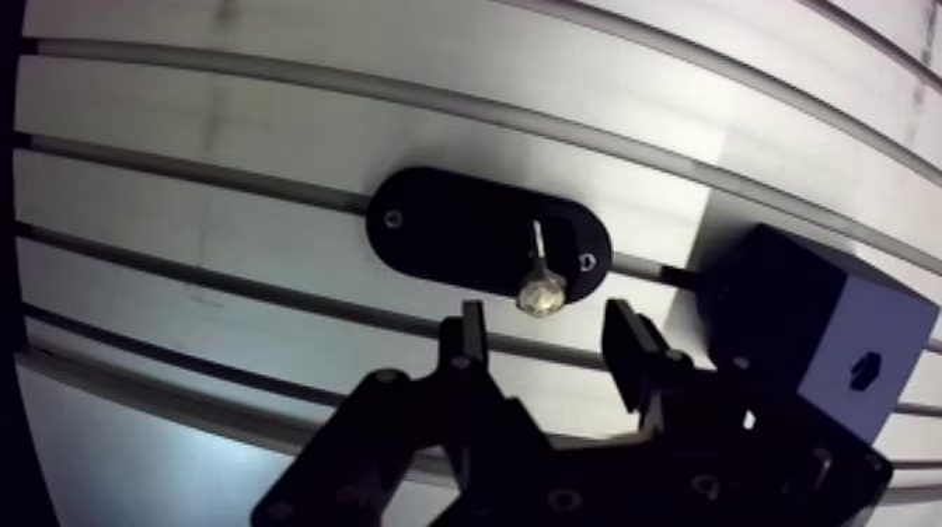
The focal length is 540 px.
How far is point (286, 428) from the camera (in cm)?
26.3
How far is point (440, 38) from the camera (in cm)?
20.0
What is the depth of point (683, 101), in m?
0.207
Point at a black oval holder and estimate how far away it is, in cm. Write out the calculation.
Location: (449, 220)
Edges: (368, 210), (609, 262)
Size in pixels = √((609 − 368)² + (262 − 210)²) = 247 px
Real size ≈ 10.3 cm
Distance from the camera = focal length × real size ÷ size in pixels = 540 × 10.3 ÷ 247 = 22.5 cm
